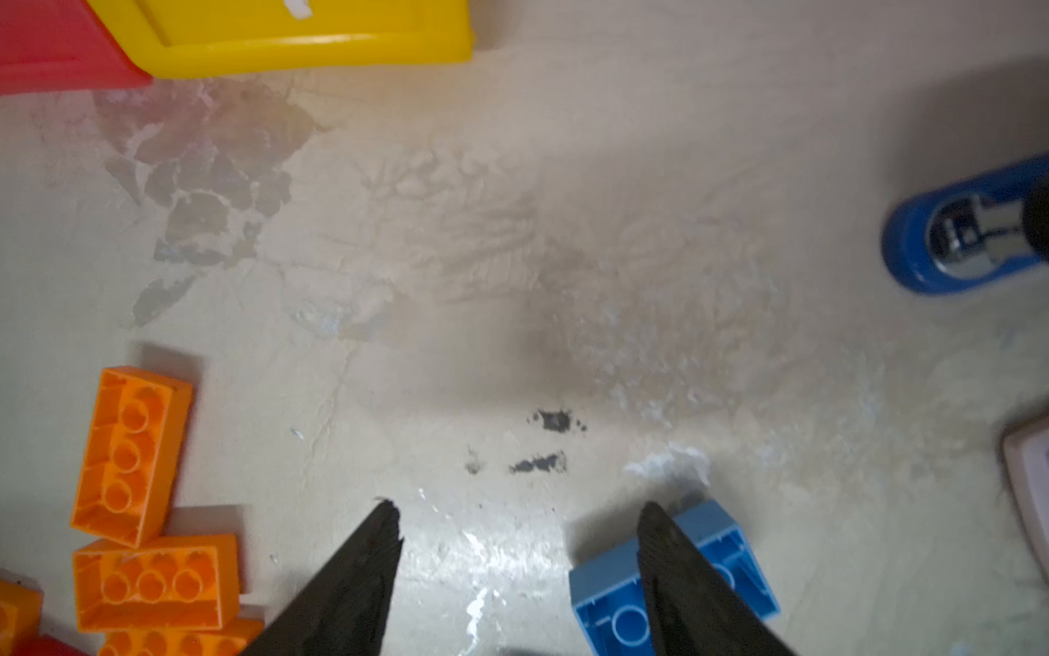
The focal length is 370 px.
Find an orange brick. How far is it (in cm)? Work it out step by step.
Position in the image: (140, 402)
Edge pixels: (114, 540), (149, 372)
Span in pixels = sqrt((149 - 114)^2 + (540 - 372)^2) = 172 px
True span: about 6.7 cm
Depth = focal length * true span / span in pixels = 370 * 6.7 / 172 = 14.4 cm
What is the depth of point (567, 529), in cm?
15.2
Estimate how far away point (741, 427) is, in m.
0.15
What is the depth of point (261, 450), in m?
0.16
